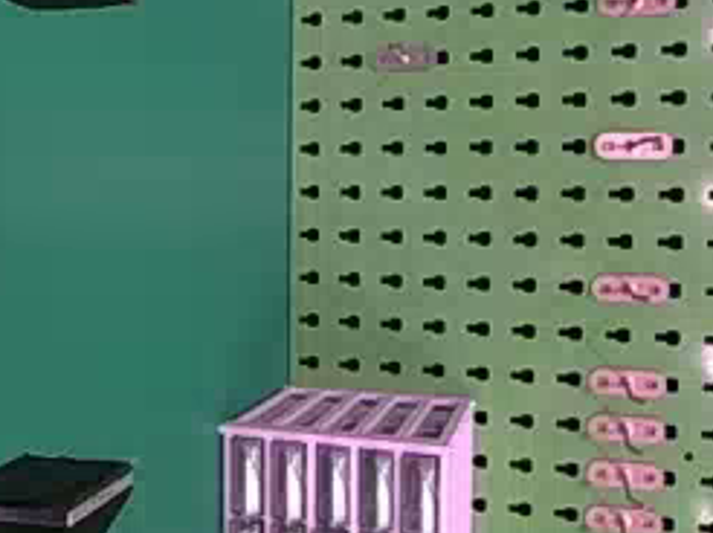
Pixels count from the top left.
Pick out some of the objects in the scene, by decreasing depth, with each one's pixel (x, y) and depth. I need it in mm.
1. pink pegboard hook: [392, 56]; 705 mm
2. pink pegboard hook: [604, 473]; 671 mm
3. pink pegboard hook: [604, 427]; 669 mm
4. pink pegboard hook: [607, 288]; 667 mm
5. pink pegboard hook: [636, 383]; 661 mm
6. pink pegboard hook: [610, 146]; 656 mm

